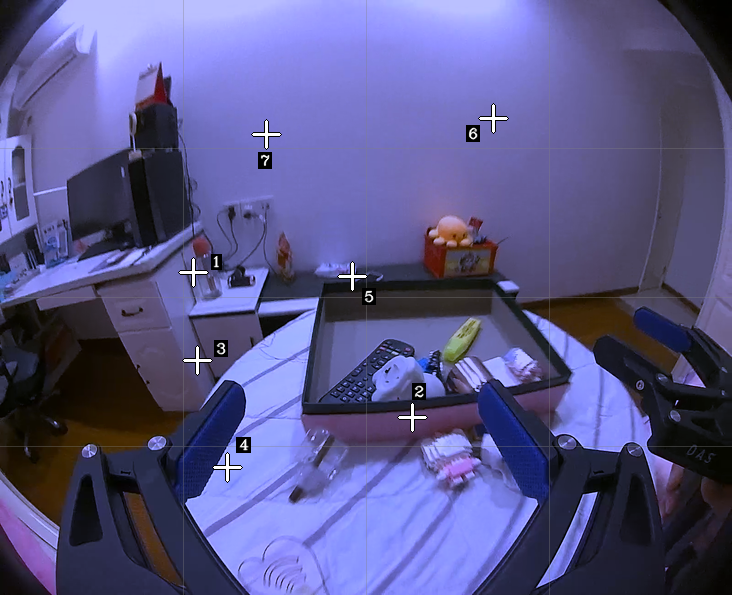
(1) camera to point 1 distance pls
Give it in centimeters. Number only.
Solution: 102.1
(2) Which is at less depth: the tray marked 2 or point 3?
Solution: tray marked 2
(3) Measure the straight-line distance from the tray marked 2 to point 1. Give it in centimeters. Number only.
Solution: 110.1
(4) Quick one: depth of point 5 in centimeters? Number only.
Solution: 128.8
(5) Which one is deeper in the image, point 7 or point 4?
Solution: point 7
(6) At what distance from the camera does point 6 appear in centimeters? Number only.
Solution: 112.0
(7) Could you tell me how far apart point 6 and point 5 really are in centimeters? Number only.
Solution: 112.3
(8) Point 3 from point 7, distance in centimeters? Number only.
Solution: 101.5
